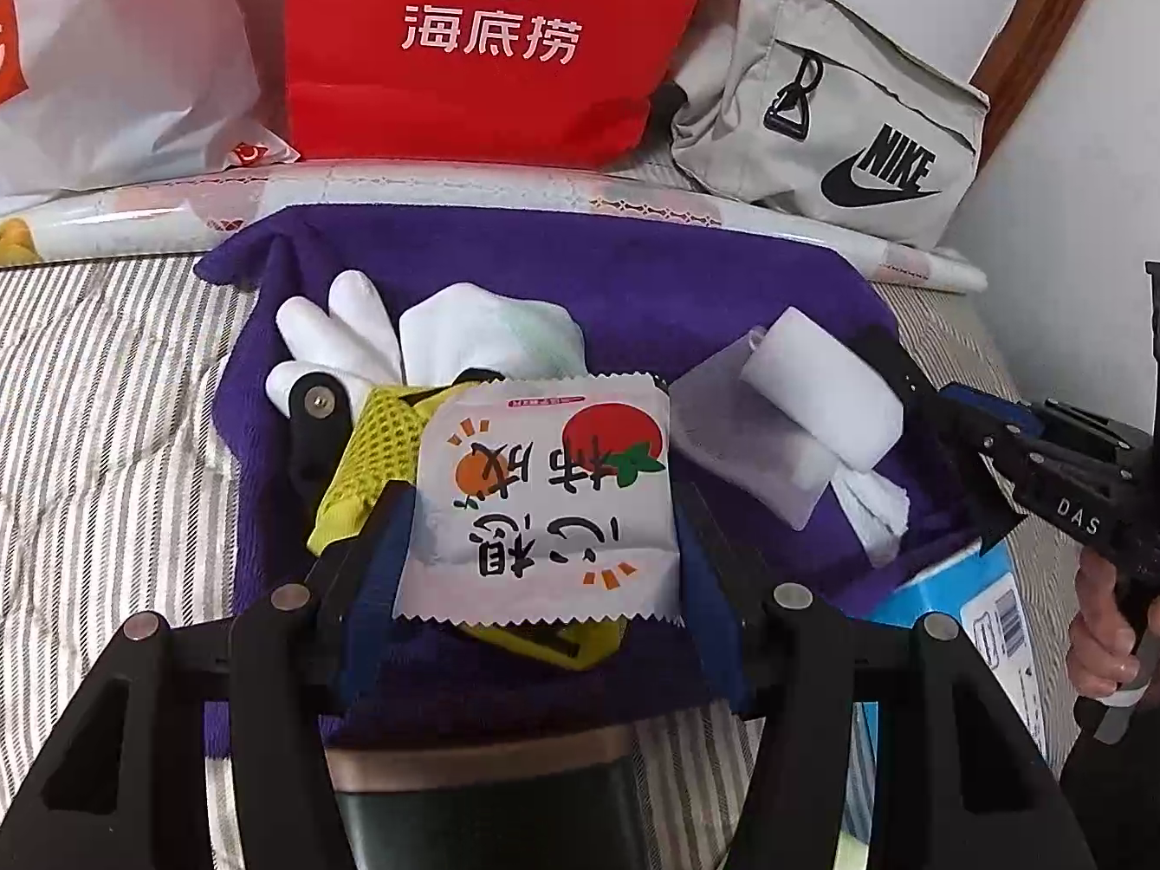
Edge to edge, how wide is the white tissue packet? Approximately 2.2 inches
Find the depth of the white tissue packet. Approximately 4.4 inches
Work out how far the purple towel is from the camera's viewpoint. Approximately 10.8 inches
